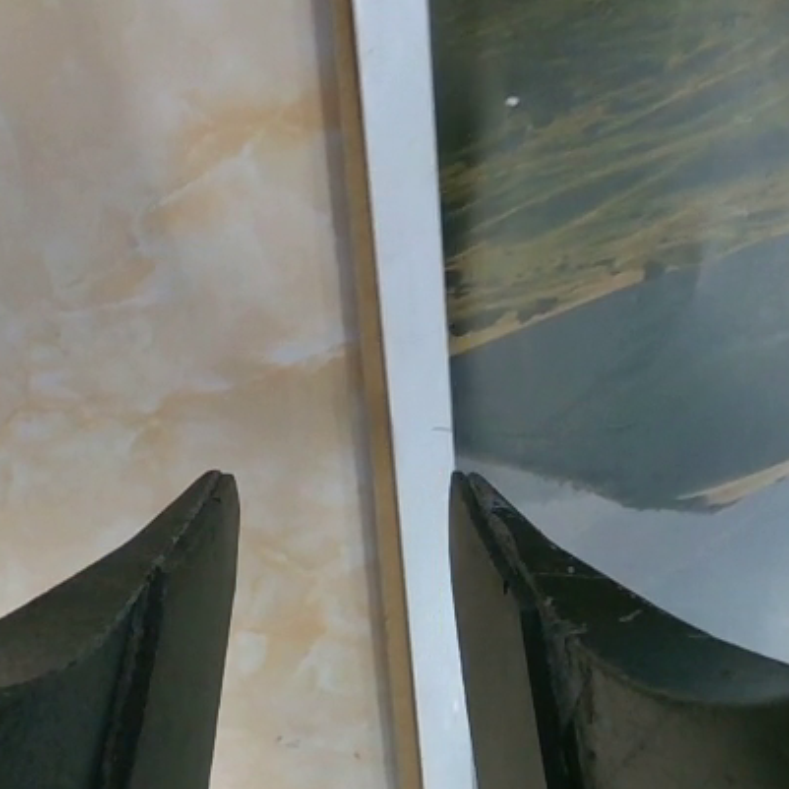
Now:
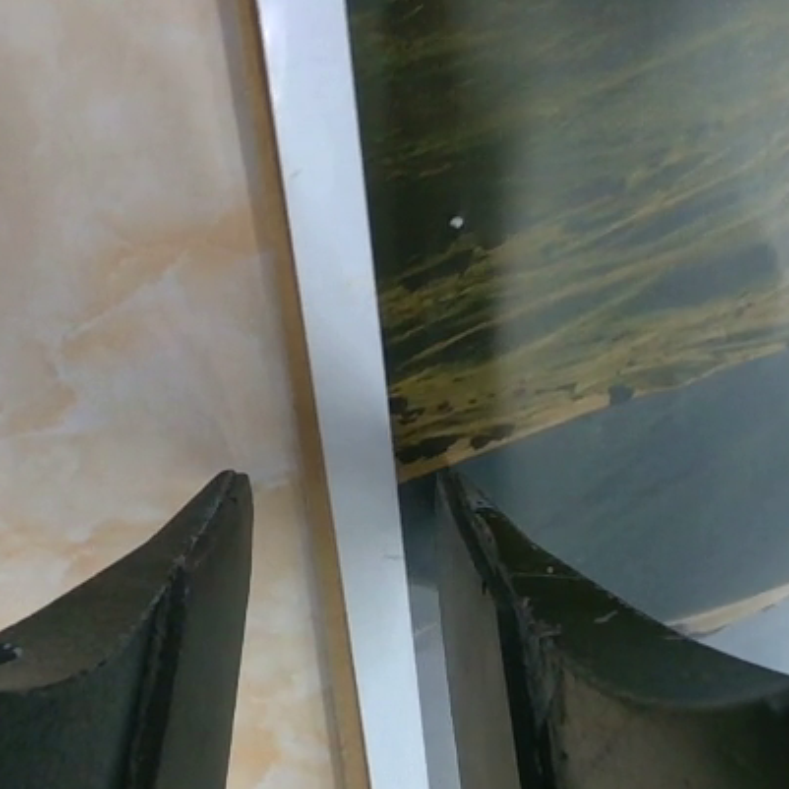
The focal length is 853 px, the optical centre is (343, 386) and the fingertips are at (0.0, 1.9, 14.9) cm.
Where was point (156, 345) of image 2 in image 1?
[231, 219]
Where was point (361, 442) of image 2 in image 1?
[417, 315]
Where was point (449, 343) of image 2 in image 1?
[501, 218]
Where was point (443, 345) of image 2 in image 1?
[496, 219]
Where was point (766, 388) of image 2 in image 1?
[784, 265]
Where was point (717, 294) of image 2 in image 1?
[743, 173]
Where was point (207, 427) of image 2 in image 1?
[274, 300]
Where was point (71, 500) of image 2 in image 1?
[143, 371]
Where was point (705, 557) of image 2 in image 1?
[726, 429]
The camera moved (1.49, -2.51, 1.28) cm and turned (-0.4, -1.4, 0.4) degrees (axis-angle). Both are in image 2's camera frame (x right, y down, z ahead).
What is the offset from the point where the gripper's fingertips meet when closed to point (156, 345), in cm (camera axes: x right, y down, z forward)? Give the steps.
In image 1: (231, 219)
Lens distortion: small
With the camera's turn undone = (231, 219) rotated by (0.4, 1.4, -0.4) degrees = (251, 214)
Shift in y = 214 - 345 = -131 px
Pixels from centre = 214 - 386 = -172 px
Depth = (focal length × move down - pixels from centre × move ahead) / shift = (853 × (-2.51) - (-172) × 1.28) / (-131) = (-2141.03 - (-220.16)) / (-131) = -1920.87 / (-131) = 14.7 cm
Right of the camera = (x - centre x) × depth / focal length = (156 - 343) × 14.7 / 853 = -3.2 cm
Down from the camera = (y - centre y) × depth / focal length = (345 - 386) × 14.7 / 853 = -0.7 cm
Offset = (right, down, depth) - fingertips = (-3.2, -0.7, 14.7) - (0.0, 1.9, 14.9) = (-3.2, -2.6, -0.2) cm
If I closed now, would that point be between the fingertips? no
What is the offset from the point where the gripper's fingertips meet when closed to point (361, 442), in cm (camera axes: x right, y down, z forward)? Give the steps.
In image 1: (417, 315)
Lens distortion: small
With the camera's turn undone = (417, 315) rotated by (0.4, 1.4, -0.4) degrees = (438, 308)
Shift in y = 308 - 442 = -134 px
Pixels from centre = 308 - 386 = -78 px
Depth = (focal length × move down - pixels from centre × move ahead) / shift = (853 × (-2.51) - (-78) × 1.28) / (-134) = (-2141.03 - (-99.84)) / (-134) = -2041.19 / (-134) = 15.2 cm
Right of the camera = (x - centre x) × depth / focal length = (361 - 343) × 15.2 / 853 = 0.3 cm
Down from the camera = (y - centre y) × depth / focal length = (442 - 386) × 15.2 / 853 = 1.0 cm
Offset = (right, down, depth) - fingertips = (0.3, 1.0, 15.2) - (0.0, 1.9, 14.9) = (0.3, -0.9, 0.3) cm
If I closed now, would that point be between the fingertips? maybe
